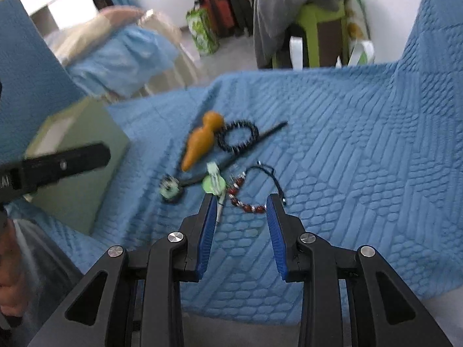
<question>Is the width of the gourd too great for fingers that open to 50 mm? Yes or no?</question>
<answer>No.</answer>
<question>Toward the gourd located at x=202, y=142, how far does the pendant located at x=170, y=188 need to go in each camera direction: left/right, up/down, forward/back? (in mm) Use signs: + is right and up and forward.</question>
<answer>(+34, +52, +19)</answer>
